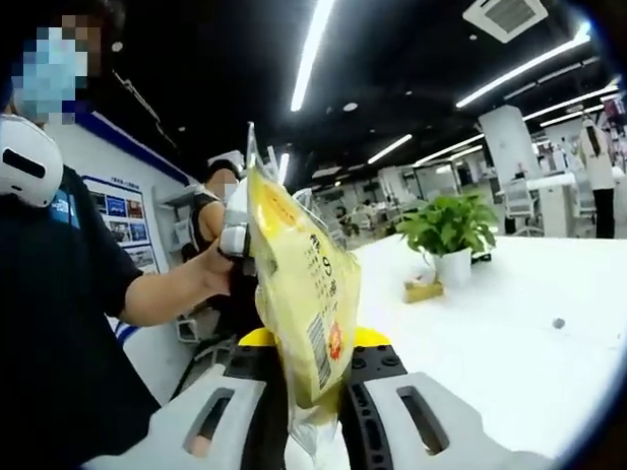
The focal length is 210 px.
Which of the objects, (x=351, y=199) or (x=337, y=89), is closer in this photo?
(x=337, y=89)

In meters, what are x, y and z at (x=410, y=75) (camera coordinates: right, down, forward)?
(1.393, -2.294, 2.233)

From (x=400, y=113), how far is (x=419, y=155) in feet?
6.095

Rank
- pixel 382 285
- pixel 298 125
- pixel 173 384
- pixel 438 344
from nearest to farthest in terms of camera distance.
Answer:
pixel 438 344
pixel 382 285
pixel 173 384
pixel 298 125

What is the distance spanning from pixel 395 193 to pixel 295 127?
323.9 cm

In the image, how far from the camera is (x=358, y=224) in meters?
5.664

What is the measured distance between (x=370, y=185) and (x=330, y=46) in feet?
13.581

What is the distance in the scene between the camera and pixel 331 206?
18.764 ft

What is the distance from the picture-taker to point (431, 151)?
4.606 meters

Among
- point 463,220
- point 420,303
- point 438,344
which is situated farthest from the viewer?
point 420,303

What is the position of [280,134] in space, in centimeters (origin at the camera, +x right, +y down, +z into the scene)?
(-56.8, -175.1, 343.4)

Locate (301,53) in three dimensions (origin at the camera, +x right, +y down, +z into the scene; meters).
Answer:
(-0.116, -1.696, 1.473)

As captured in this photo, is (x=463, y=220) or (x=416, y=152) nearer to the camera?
(x=463, y=220)

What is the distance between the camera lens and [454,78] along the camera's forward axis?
217.2 centimetres

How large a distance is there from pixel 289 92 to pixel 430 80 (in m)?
2.194

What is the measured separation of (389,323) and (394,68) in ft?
9.938

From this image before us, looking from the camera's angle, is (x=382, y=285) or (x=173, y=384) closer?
(x=382, y=285)

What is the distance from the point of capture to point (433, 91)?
261.8 cm

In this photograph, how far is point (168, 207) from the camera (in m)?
2.350

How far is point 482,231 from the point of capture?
54.1cm

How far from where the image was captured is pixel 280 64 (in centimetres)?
179.1

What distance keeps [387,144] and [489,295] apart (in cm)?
504.8

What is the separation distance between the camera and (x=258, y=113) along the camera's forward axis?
2.641 m
